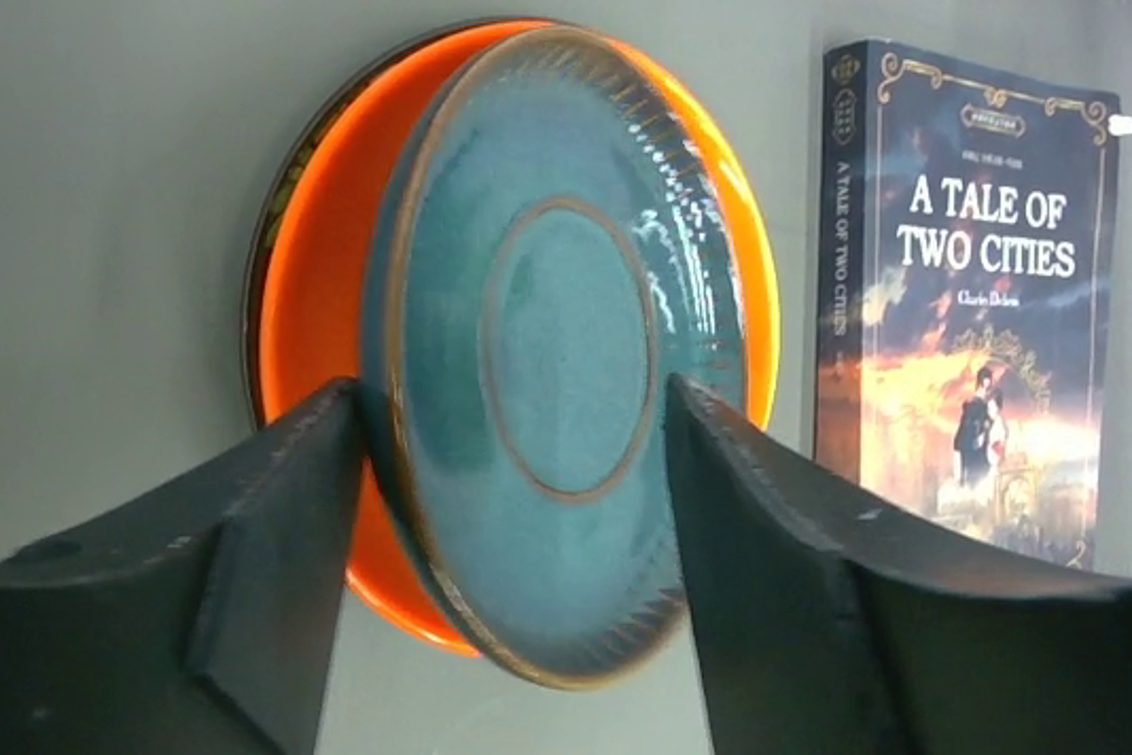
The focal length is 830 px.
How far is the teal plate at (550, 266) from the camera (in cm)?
17.5
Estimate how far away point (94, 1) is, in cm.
17.6
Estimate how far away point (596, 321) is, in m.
0.198
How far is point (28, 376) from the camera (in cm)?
17.0
